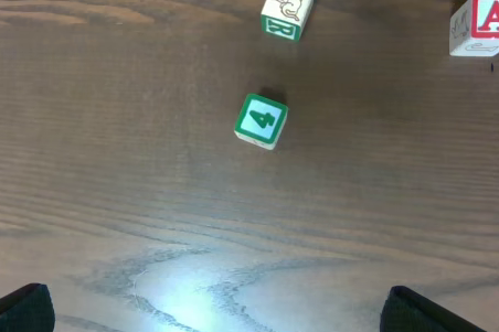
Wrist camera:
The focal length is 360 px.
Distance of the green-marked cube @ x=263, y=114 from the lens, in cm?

25 centimetres

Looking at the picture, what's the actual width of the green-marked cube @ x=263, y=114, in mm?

31 millimetres

